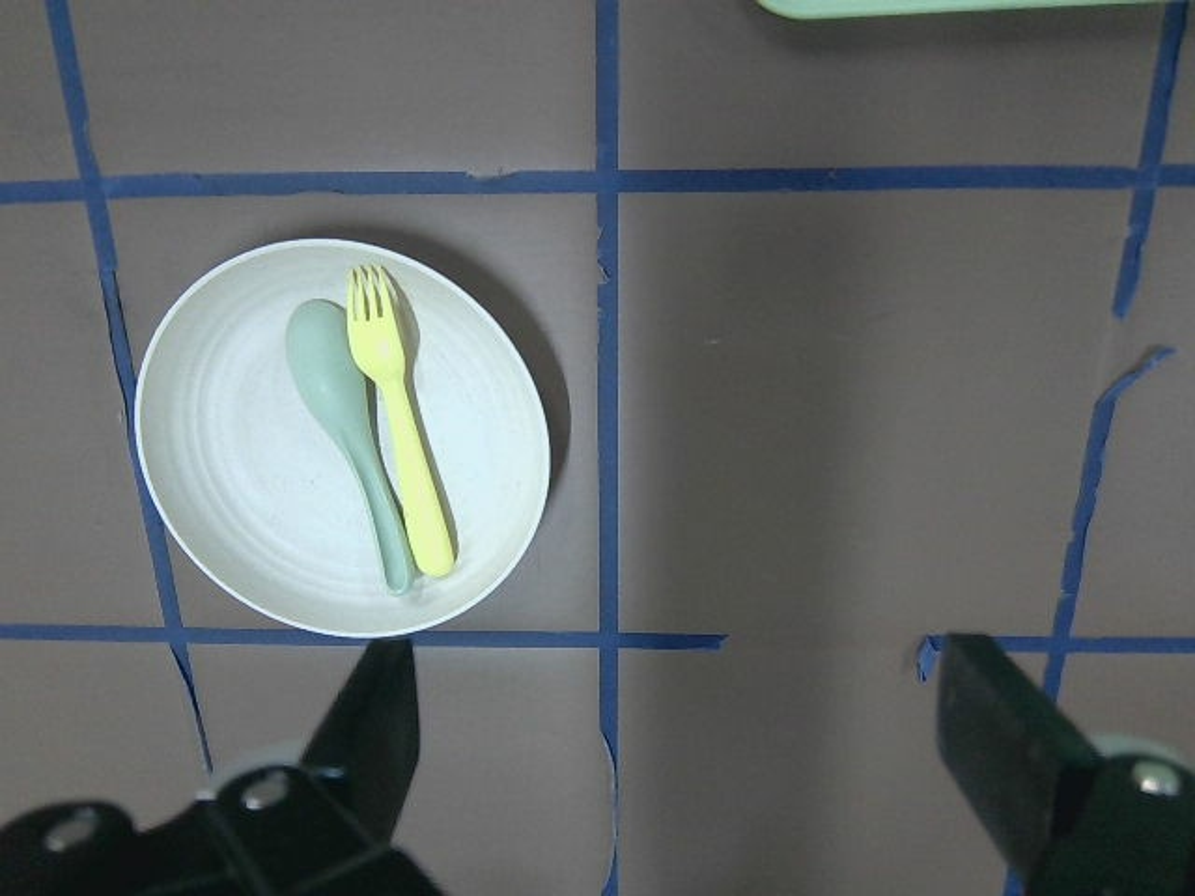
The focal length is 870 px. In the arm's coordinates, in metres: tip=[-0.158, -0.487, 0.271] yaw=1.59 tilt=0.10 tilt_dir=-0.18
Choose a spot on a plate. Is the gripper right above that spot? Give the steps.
Plate: at (254, 490)
Spot straight below the gripper: (659, 355)
Offset right in the image ≈ -0.205 m
Offset up in the image ≈ -0.065 m
Image right, in the arm's axes = (cos(yaw), sin(yaw)) = (cos(1.59), sin(1.59)) = (-0.019, 1.000)
Image up, in the arm's axes = (-sin(yaw), cos(yaw)) = (-1.000, -0.019)
Move = offset right × image right + offset up × image up = -0.205 × (-0.019, 1.000) + (-0.065) × (-1.000, -0.019) = (0.069, -0.204) m
New position = tip + move = (-0.158, -0.487) + (0.069, -0.204) = (-0.089, -0.691) m
Distance to move = √(0.069² + (-0.204)²) = 0.215 m
Lined up (within 0.02 m)? 0.215 ≥ 0.02, so no
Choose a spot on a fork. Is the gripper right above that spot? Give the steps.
Fork: at (376, 335)
Spot straight below the gripper: (659, 355)
Offset right in the image ≈ -0.130 m
Offset up in the image ≈ 0.015 m
Image right, in the arm's axes = (cos(yaw), sin(yaw)) = (cos(1.59), sin(1.59)) = (-0.019, 1.000)
Image up, in the arm's axes = (-sin(yaw), cos(yaw)) = (-1.000, -0.019)
Move = offset right × image right + offset up × image up = -0.130 × (-0.019, 1.000) + 0.015 × (-1.000, -0.019) = (-0.013, -0.130) m
New position = tip + move = (-0.158, -0.487) + (-0.013, -0.130) = (-0.171, -0.617) m
Distance to move = √((-0.013)² + (-0.130)²) = 0.131 m
Lined up (within 0.02 m)? 0.131 ≥ 0.02, so no
